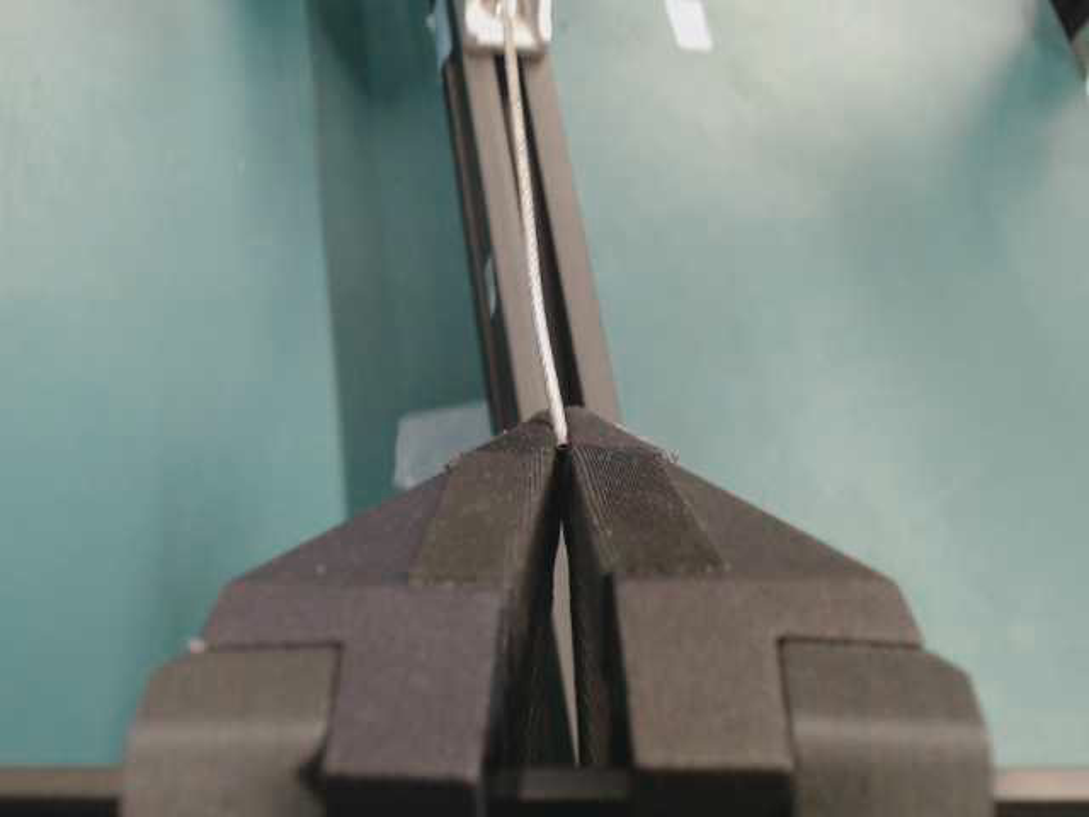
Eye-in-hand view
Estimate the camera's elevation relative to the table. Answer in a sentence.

The camera is 207 mm above the table.

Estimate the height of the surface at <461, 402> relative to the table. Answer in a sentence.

Measured up from the table, the surface at <461, 402> is at 0 mm.

